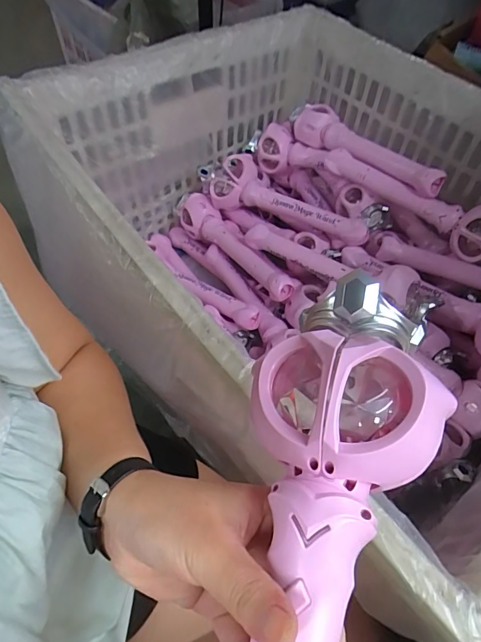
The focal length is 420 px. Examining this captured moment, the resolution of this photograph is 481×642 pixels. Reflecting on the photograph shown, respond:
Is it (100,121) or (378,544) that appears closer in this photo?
(378,544)

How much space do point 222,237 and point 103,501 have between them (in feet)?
2.25

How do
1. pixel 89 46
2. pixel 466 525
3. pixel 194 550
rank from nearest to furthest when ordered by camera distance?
pixel 194 550 → pixel 466 525 → pixel 89 46

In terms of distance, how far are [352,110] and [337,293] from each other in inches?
29.70

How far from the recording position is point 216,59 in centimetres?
71.6

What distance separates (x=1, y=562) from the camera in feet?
0.71

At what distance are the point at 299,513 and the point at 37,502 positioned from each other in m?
0.15

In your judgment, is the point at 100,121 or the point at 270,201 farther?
the point at 270,201

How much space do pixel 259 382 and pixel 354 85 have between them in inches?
32.23

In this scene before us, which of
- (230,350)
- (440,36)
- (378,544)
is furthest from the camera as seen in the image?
(440,36)

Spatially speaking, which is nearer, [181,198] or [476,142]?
[476,142]

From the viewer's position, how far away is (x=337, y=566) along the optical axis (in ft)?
0.60

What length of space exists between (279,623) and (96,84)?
0.72m

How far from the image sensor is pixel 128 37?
1.12m

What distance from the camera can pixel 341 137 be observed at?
2.684ft

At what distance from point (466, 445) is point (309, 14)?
0.79 metres

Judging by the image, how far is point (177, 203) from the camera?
36.20 inches

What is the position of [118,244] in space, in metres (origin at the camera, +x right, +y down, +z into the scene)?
(-0.130, -0.081, 0.449)

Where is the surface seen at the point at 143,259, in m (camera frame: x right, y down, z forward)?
(-0.099, -0.063, 0.432)

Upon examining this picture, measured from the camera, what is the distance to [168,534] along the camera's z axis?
20.0 centimetres

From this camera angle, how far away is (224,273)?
881 mm

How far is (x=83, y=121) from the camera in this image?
670mm

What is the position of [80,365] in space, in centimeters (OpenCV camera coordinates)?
(-12.3, 3.4, 32.6)
